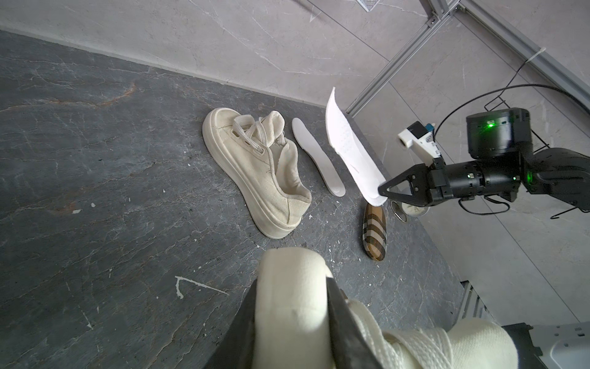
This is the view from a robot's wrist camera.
### Check if the surface at (x=177, y=88) is closer to camera than the surface at (x=532, y=258).
yep

### Would you say the surface at (x=460, y=141) sits under 100 cm away from the camera?
yep

### Tell me the distance between the camera and the surface at (x=363, y=264). Answer in a sentence.
I'd estimate 44.5 cm.

### Depth to the surface at (x=420, y=36), please. Tell me briefly.
About 73.0 cm.

### Tell me whether the surface at (x=402, y=300) is closer to the camera than the surface at (x=252, y=277).
nope

